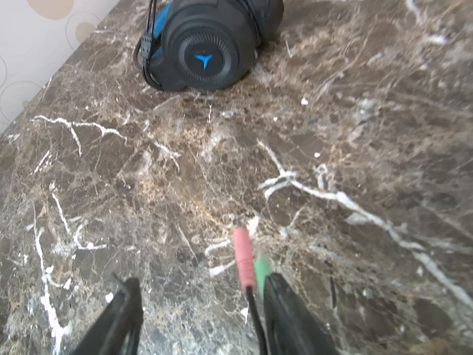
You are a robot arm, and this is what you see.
Prompt: Fingertips to the black headphones @ 198,43: how far, in centimeters? Digits only.
Response: 21.1

